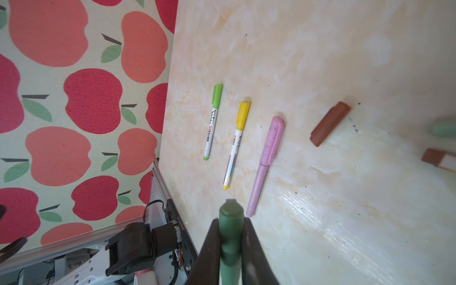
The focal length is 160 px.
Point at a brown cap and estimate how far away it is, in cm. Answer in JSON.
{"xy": [338, 112], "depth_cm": 14.0}
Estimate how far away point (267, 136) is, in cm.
19.7
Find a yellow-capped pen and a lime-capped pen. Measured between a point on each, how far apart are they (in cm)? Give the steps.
Yellow-capped pen: pixel (244, 106), depth ≈ 23.1 cm
Lime-capped pen: pixel (217, 88), depth ≈ 28.5 cm
Difference across the image ≈ 5.9 cm
Depth difference = 28.5 - 23.1 = 5.4 cm
Straight-line distance = sqrt(difference across the image^2 + depth difference^2) = sqrt(5.9^2 + 5.4^2) = 8.0 cm
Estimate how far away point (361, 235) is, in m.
0.134
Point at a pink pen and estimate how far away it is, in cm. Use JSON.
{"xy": [276, 129], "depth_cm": 18.7}
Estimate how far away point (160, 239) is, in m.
0.384
